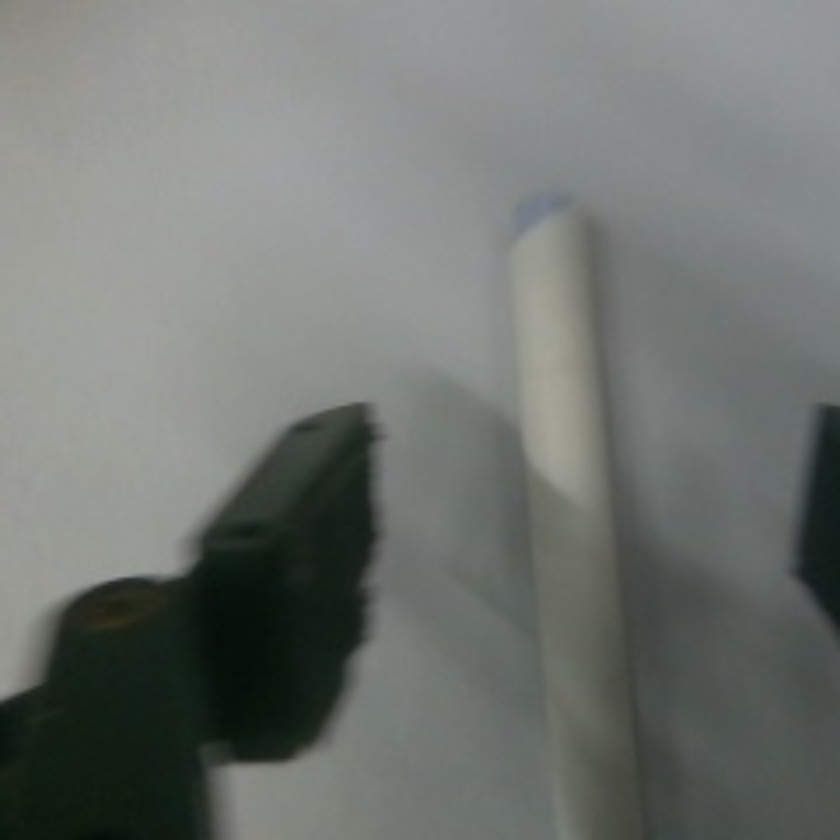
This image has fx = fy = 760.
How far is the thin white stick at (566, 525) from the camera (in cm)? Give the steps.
Actual span ≈ 1.3 cm
Edges: (533, 528), (613, 521)
Span in pixels = sqrt((613 - 533)^2 + (528 - 521)^2) = 80 px
Depth = focal length * actual span / span in pixels = 760 * 1.3 / 80 = 12.3 cm
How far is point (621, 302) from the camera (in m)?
0.129
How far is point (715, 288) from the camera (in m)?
0.128
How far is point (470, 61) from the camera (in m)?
0.136
